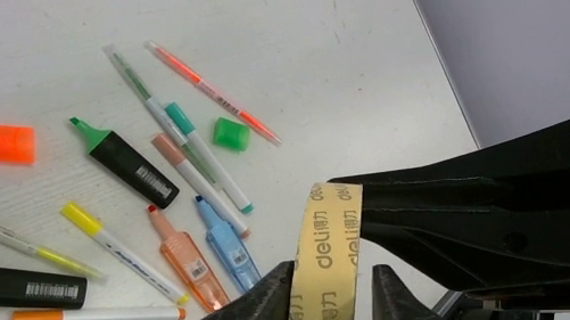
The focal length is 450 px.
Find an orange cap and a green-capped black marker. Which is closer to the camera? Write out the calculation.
Orange cap: pixel (13, 139), depth ≈ 32.3 cm
Green-capped black marker: pixel (109, 149), depth ≈ 36.0 cm
Comparison: 32.3 < 36.0
Answer: orange cap
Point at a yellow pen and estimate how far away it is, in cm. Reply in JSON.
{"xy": [68, 263], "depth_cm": 33.9}
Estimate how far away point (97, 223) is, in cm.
35.4
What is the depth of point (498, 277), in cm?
18.5
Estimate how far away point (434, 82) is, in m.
0.675
